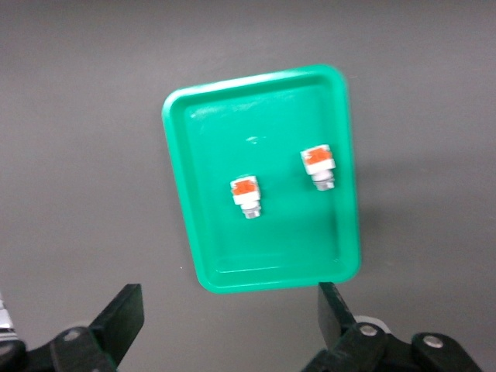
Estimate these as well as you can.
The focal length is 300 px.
Along the camera's viewing axis, the shallow green plastic tray is 46.4 cm out.
Edge to edge, the shallow green plastic tray spans 26.6 cm.
